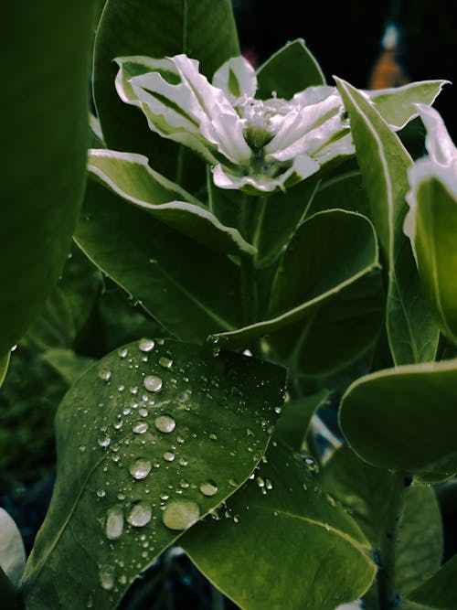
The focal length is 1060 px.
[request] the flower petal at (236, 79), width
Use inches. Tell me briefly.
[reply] About 0.4 inches across.
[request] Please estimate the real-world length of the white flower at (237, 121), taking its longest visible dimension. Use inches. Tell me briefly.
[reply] My estimate is 2.3 inches.
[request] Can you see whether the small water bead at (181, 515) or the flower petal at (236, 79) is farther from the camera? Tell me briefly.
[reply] Looks like the flower petal.
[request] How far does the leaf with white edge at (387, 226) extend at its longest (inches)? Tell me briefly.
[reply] It's 2.5 inches long.
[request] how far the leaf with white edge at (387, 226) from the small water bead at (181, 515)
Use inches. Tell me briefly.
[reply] Roughly 2.9 inches in a straight line.
